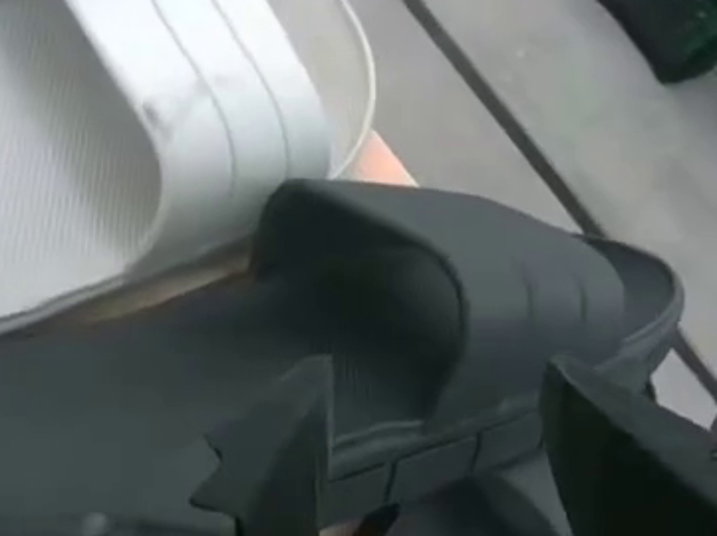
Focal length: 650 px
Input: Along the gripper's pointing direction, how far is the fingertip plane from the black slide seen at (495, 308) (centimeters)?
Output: 4.1cm
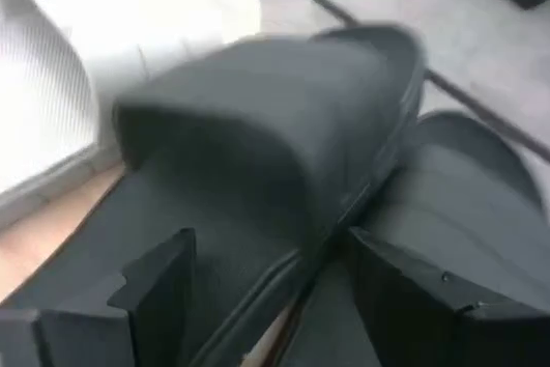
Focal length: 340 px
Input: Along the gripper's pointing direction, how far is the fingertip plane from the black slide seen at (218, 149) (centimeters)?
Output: 1.9cm
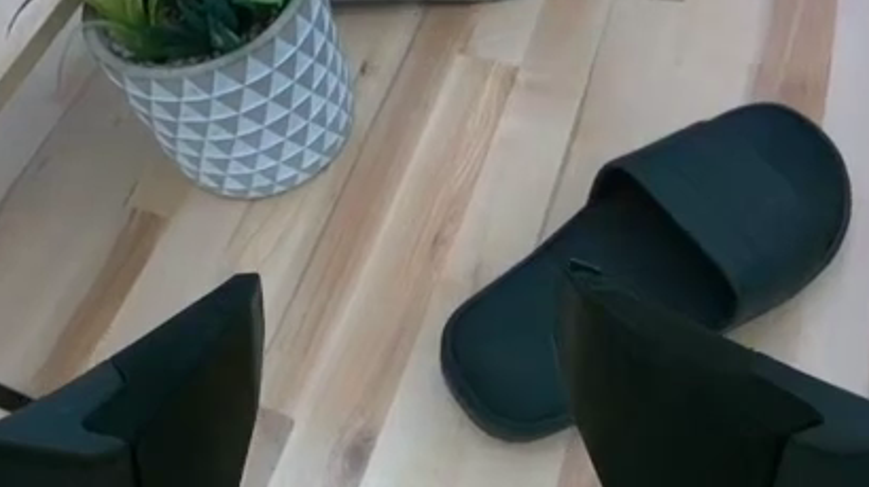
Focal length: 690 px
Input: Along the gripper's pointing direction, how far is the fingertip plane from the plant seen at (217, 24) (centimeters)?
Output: 22.7cm
